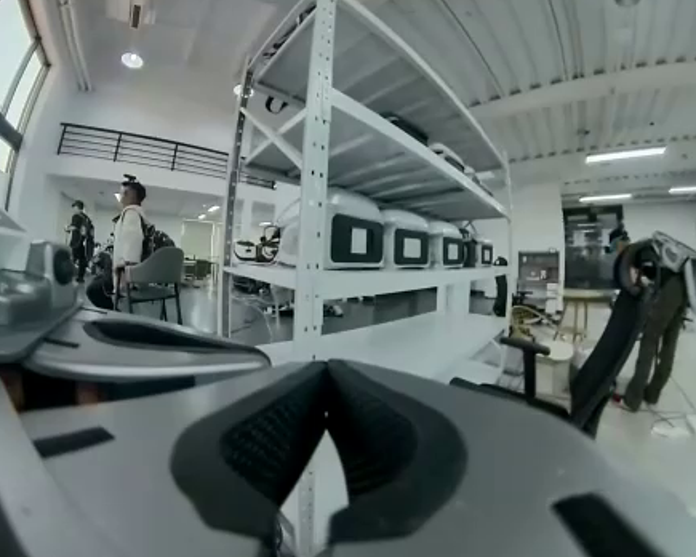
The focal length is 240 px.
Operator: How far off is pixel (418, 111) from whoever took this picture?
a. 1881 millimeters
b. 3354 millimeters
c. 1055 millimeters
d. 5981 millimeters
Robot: c. 1055 millimeters
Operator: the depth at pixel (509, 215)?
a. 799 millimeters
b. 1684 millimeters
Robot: b. 1684 millimeters
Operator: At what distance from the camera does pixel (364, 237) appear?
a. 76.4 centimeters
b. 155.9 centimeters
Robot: a. 76.4 centimeters
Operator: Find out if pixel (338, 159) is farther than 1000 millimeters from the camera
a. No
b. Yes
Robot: a. No
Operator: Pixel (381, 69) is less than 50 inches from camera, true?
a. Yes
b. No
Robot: a. Yes
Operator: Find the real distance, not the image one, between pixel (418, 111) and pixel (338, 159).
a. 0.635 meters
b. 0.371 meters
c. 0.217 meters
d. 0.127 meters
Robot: a. 0.635 meters
